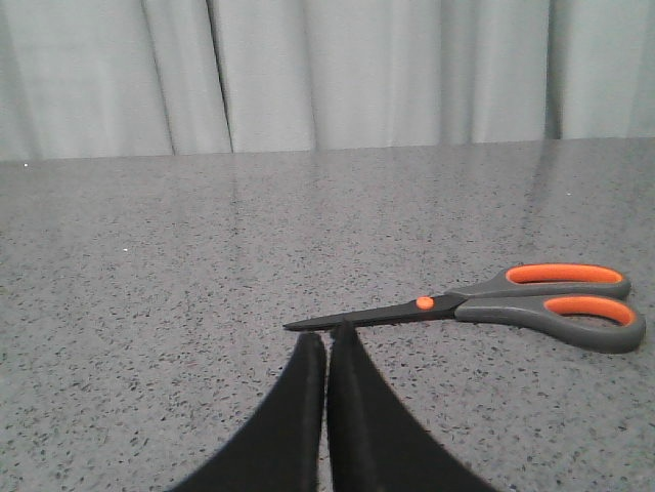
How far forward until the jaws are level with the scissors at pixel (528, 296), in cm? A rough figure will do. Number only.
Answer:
17
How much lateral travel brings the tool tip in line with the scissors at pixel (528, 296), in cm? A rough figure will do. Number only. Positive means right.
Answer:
12
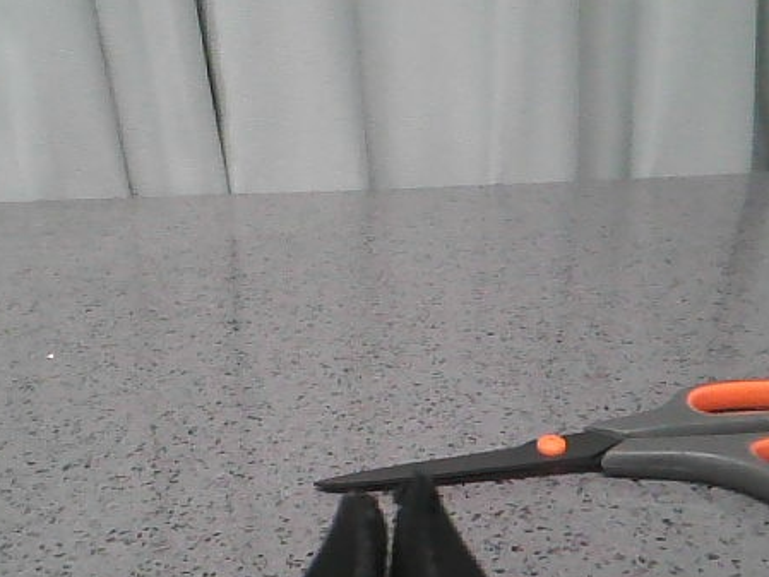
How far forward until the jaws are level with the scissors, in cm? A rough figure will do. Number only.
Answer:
17
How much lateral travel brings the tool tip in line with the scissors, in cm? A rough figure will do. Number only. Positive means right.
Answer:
12
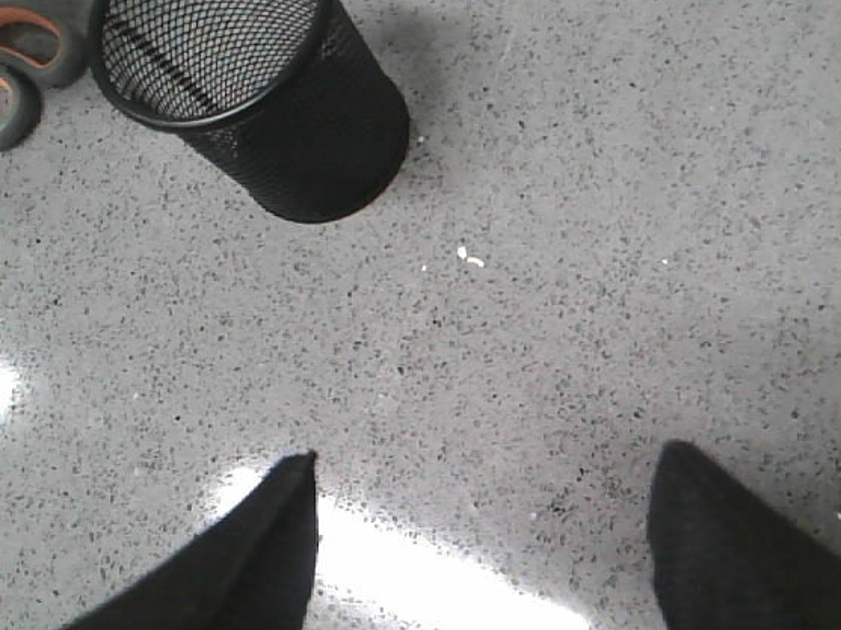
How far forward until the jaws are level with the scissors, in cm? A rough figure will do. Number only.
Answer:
31
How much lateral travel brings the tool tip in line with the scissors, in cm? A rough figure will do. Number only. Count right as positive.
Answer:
-24
